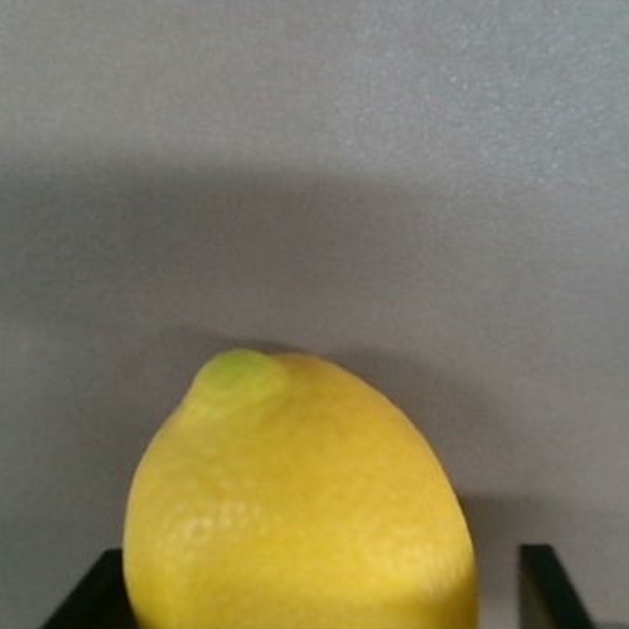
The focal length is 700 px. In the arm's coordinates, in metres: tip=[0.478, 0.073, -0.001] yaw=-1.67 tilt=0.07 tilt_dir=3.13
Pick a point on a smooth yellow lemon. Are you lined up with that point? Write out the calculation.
Smooth yellow lemon: at (303, 548)
Spot straight below the gripper: (329, 564)
Offset right in the picture: about -0.001 m
Offset up in the picture: about 0.029 m
Picture right, in the arm's axes = (cos(yaw), sin(yaw)) = (cos(-1.67), sin(-1.67)) = (-0.099, -0.995)
Picture up, in the arm's axes = (-sin(yaw), cos(yaw)) = (0.995, -0.099)
Move = offset right * picture right + offset up * picture up = -0.001 * (-0.099, -0.995) + 0.029 * (0.995, -0.099) = (0.029, -0.002) m
Target = tip + move = (0.478, 0.073) + (0.029, -0.002) = (0.507, 0.071) m
Distance to move = sqrt(0.029^2 + (-0.002)^2) = 0.029 m
Lined up (within 0.02 m)? 0.029 >= 0.02, so no
